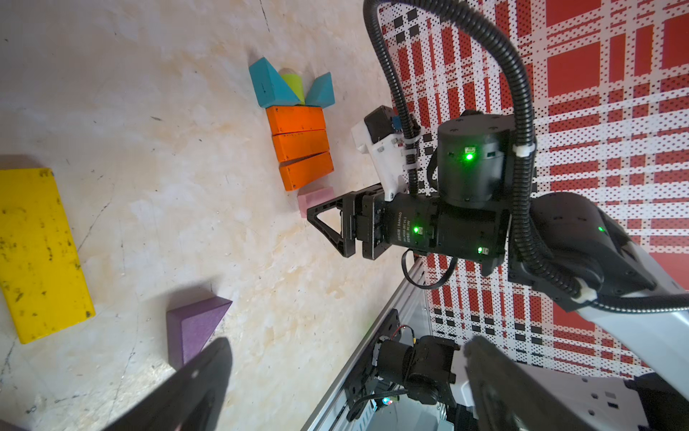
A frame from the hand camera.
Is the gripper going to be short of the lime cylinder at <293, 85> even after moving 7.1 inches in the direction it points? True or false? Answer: True
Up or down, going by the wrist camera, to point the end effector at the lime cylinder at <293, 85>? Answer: Up
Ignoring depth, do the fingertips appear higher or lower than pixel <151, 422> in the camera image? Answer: Higher
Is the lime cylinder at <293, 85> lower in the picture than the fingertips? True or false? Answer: False
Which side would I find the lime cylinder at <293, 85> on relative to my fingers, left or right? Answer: Left
